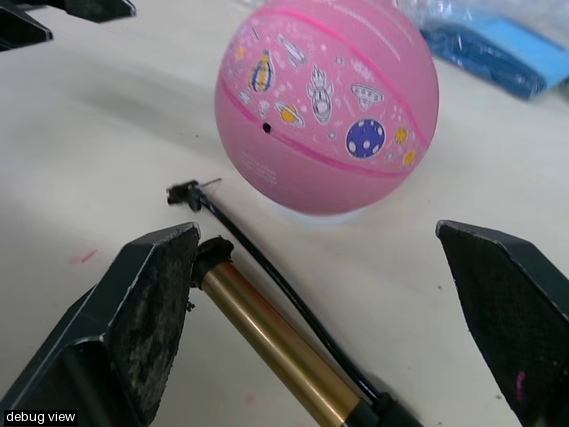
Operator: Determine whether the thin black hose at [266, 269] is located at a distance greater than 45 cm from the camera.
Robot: no
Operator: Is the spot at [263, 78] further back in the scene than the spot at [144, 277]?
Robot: yes
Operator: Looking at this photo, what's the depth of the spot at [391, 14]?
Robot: 23.6 cm
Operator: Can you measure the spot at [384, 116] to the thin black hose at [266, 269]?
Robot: 13.9 cm
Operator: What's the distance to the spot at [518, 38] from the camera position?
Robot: 46.3 cm
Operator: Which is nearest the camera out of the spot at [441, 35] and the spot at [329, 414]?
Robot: the spot at [329, 414]
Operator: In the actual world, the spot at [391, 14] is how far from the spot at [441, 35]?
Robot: 32.6 cm
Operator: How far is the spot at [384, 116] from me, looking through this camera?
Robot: 22.4 cm
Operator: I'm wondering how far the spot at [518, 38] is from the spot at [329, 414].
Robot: 52.2 cm
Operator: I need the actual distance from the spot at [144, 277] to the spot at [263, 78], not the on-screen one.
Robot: 18.2 cm
